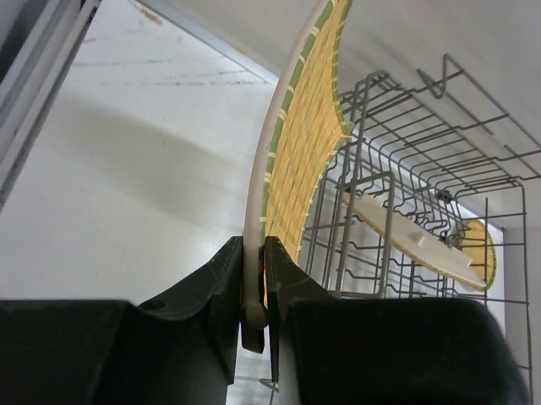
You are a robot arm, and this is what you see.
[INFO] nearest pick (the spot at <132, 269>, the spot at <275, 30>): spot at <132, 269>
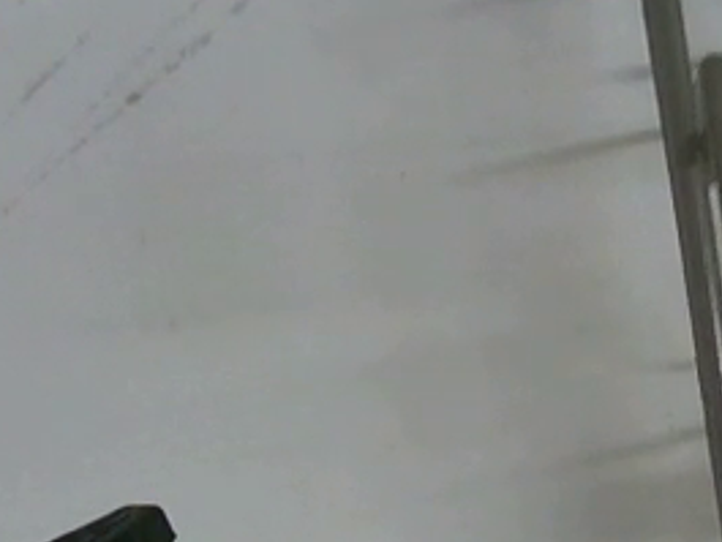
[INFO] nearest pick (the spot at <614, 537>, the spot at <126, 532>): spot at <126, 532>
